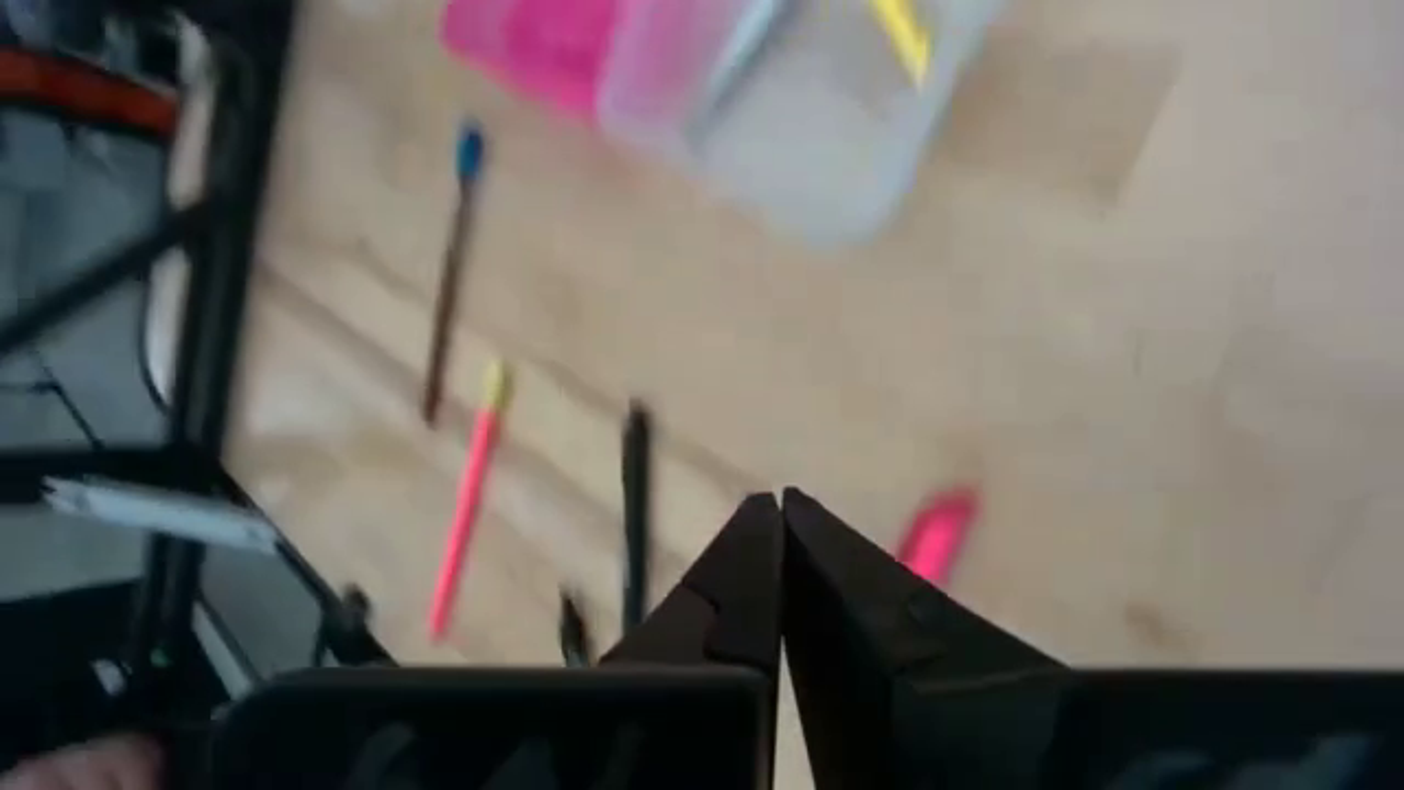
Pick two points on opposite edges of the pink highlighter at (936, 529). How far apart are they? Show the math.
Actual span ~ 1.9 cm
Edges: (913, 519), (963, 542)
Span in the image = sqrt((963 - 913)**2 + (542 - 519)**2) = 55 px
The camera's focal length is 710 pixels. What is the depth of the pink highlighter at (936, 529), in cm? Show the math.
Distance = focal length * actual span / span in the image = 710 * 1.9 / 55 = 24.5 cm
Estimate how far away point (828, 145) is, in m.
0.27
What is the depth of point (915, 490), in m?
0.26
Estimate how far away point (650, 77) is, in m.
0.32
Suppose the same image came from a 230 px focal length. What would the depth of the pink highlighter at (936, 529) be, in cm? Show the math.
Distance = focal length * actual span / span in the image = 230 * 1.9 / 55 = 7.9 cm
